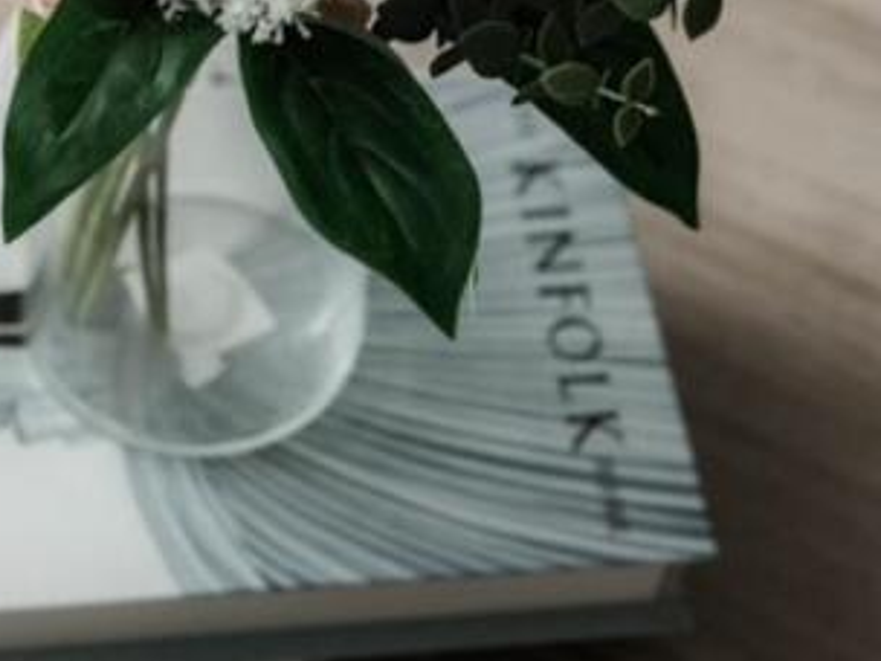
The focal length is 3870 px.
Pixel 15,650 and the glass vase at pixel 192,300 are 0.12 meters apart.
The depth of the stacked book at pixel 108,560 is 1.02 meters.
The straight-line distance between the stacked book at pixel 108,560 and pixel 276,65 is 0.20 meters.
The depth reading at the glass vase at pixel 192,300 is 1.09 meters.
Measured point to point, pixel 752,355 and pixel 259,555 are 0.20 meters apart.
